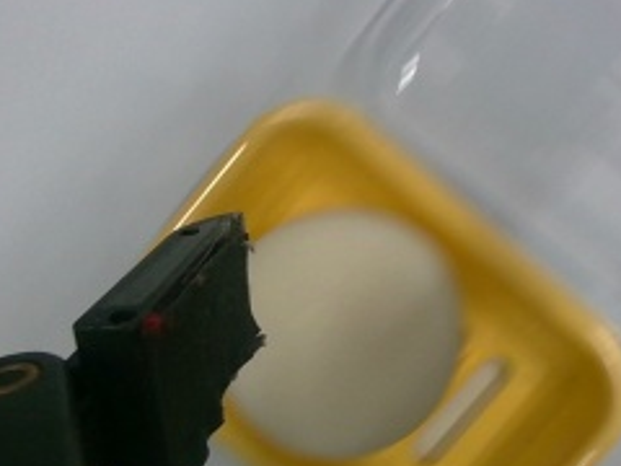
Ranking point (29, 200) and the yellow container at (552, 371) by distance from the camera, which comes out farther?
Answer:
point (29, 200)
Next: depth of point (125, 159) minus depth of the white ball at (350, 340). Measure in cm. Number only.
Answer:
2.8
Next: point (430, 76) or point (397, 169), which is closer to the camera?
Answer:
point (397, 169)
Say how far the yellow container at (552, 371) is from the white ball at (350, 340). Measure in cm. Number only.
Answer:
6.2
